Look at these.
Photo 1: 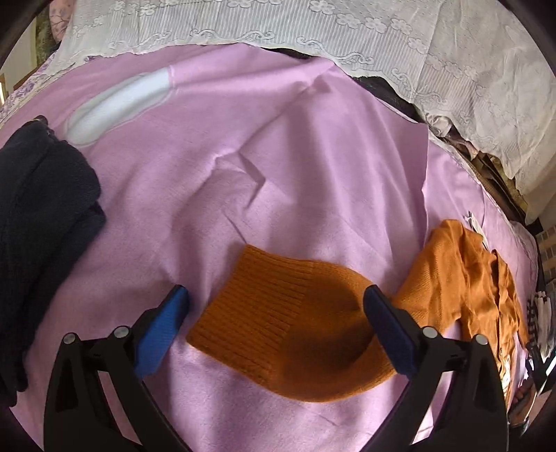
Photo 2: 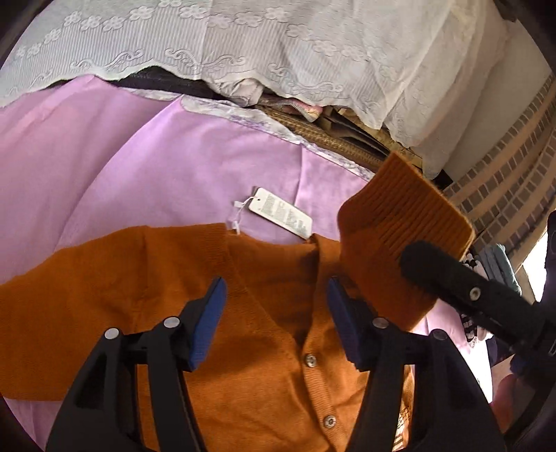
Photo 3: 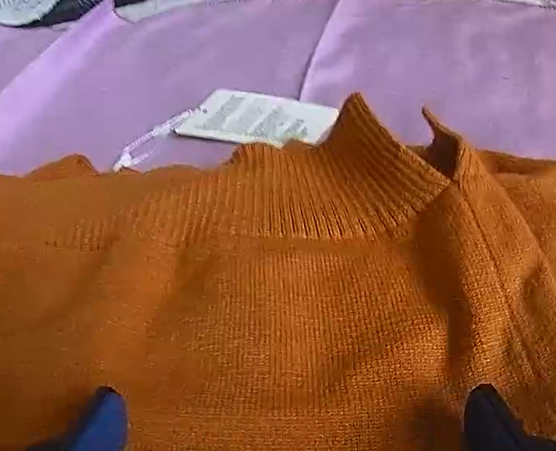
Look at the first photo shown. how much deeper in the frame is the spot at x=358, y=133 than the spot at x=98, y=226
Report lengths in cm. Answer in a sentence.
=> The depth of the spot at x=358, y=133 minus the depth of the spot at x=98, y=226 comes out to 15.2 cm.
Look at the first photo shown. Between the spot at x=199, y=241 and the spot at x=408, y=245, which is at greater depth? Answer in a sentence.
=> Checking the spot at x=199, y=241 against the spot at x=408, y=245, the farther from the camera turns out to be the spot at x=408, y=245.
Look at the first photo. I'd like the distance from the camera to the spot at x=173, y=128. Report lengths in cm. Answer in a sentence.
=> The camera is separated from the spot at x=173, y=128 by 16.2 cm.
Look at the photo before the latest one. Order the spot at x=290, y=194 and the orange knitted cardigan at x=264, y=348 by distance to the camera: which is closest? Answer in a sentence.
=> Between the spot at x=290, y=194 and the orange knitted cardigan at x=264, y=348, the one more in the foreground is the orange knitted cardigan at x=264, y=348.
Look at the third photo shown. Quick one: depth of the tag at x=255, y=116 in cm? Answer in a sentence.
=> The tag at x=255, y=116 lies at roughly 25.9 cm from the camera.
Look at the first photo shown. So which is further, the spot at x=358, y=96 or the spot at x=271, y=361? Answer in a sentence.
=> As for the spot at x=358, y=96 and the spot at x=271, y=361, the farther away is the spot at x=358, y=96.
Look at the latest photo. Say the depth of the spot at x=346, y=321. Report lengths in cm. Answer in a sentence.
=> The camera sees the spot at x=346, y=321 at a depth of 13.0 cm.
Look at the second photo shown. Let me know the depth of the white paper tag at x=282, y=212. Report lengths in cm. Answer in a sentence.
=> The image puts the white paper tag at x=282, y=212 at a depth of 27.5 cm.
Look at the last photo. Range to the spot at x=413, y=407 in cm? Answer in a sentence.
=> In camera coordinates, the spot at x=413, y=407 has a depth of 11.0 cm.
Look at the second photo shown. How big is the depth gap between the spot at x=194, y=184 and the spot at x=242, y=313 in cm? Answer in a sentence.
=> Relative to the spot at x=242, y=313, the spot at x=194, y=184 is further back by 7.9 cm.
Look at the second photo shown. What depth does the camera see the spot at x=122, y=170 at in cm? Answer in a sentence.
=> The spot at x=122, y=170 sits 18.6 cm from the camera.
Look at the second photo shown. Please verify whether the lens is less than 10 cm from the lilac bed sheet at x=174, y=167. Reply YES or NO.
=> NO
